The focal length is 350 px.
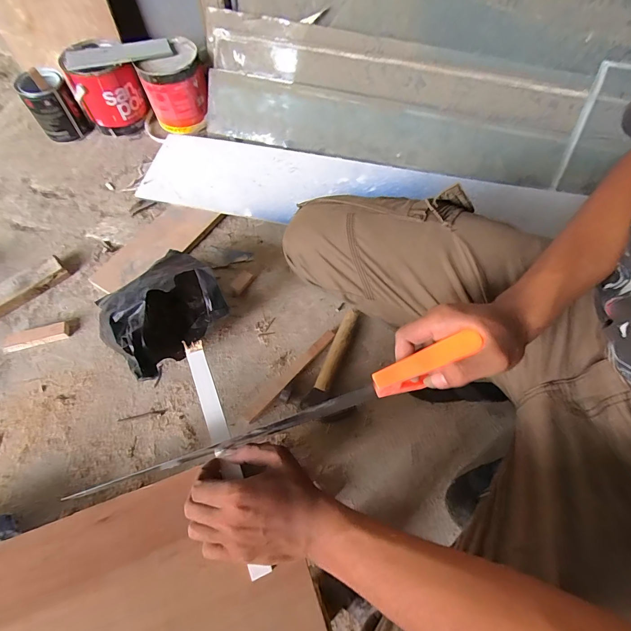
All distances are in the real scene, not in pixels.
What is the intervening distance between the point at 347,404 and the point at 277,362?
151 mm

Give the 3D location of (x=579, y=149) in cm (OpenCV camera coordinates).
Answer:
(60.1, -37.9, 80.0)

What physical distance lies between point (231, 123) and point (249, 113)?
5.2 cm

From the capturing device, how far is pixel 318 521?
0.304 m

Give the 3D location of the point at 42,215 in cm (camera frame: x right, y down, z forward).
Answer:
(-60.8, -22.2, 78.1)

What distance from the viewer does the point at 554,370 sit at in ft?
1.205

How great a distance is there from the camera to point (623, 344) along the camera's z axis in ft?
0.810

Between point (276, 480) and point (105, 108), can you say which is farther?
point (105, 108)

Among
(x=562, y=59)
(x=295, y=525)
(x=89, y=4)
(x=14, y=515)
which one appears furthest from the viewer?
(x=89, y=4)

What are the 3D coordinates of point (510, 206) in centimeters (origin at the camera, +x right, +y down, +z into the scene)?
(47.2, -26.4, 84.7)

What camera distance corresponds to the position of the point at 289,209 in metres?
0.790

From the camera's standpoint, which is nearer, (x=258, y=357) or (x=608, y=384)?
(x=608, y=384)

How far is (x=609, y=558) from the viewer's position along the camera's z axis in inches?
10.81

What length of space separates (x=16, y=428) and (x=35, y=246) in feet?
1.273

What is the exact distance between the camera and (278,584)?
332 millimetres

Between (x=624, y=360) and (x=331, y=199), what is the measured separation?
34.8 cm

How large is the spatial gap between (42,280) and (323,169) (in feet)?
2.110

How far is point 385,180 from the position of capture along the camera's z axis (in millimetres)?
839

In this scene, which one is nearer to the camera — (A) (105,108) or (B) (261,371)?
(B) (261,371)

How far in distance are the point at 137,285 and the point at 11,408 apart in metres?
0.318

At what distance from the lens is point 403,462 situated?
1.911 ft

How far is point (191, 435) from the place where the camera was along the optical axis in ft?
1.929

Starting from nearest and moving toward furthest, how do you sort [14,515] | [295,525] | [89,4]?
1. [295,525]
2. [14,515]
3. [89,4]
